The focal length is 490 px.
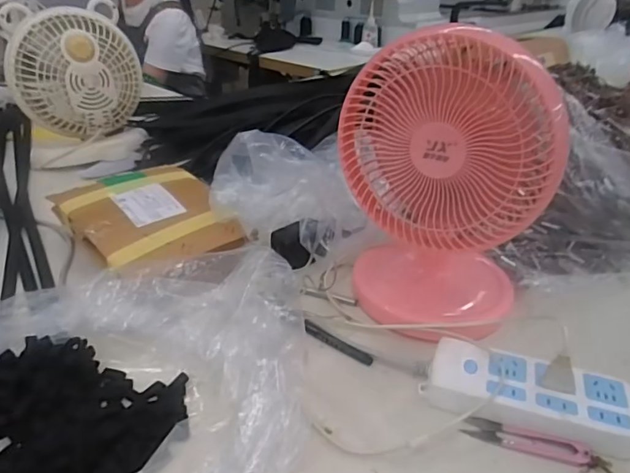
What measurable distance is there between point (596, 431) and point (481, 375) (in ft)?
0.328

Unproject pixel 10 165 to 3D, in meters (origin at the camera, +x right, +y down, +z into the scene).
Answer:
(-0.565, -0.131, 0.908)

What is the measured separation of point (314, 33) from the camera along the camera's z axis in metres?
2.344

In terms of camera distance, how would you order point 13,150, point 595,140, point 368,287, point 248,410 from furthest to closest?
point 13,150 > point 595,140 > point 368,287 > point 248,410

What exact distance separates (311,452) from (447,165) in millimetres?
289

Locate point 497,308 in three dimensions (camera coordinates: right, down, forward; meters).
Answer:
(0.215, 0.085, 0.576)

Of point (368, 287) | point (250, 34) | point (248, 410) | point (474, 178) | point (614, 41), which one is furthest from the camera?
point (250, 34)

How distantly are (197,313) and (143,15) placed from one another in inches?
57.67

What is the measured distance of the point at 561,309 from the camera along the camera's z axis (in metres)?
0.570

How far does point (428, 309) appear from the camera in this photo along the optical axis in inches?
22.77

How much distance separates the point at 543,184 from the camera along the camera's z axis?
16.97 inches

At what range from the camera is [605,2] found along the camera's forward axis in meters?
2.372

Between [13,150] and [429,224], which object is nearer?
[429,224]

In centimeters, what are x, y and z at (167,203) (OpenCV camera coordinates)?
(-19.9, -4.4, 66.1)

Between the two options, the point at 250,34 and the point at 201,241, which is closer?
the point at 201,241

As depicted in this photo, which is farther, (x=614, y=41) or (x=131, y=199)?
(x=614, y=41)

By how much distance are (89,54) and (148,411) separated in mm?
641

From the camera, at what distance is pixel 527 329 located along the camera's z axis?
0.552 meters

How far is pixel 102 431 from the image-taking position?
40.2cm

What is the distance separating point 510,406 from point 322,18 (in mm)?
2218

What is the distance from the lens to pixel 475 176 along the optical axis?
462mm

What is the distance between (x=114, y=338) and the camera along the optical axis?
0.498m

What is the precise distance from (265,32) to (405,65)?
181.4cm
